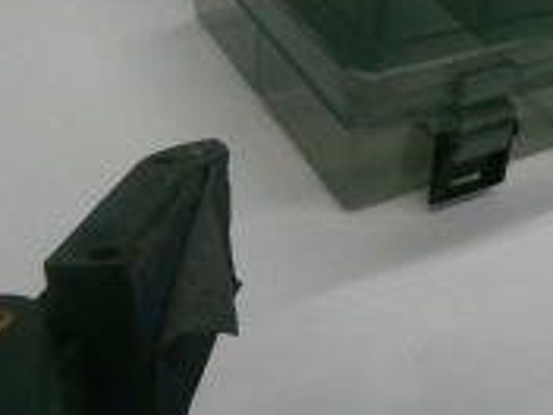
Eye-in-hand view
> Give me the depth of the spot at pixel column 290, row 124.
22.1 centimetres
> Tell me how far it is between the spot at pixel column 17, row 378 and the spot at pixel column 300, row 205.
14.0 centimetres
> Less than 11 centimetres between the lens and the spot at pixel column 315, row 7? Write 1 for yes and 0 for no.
0
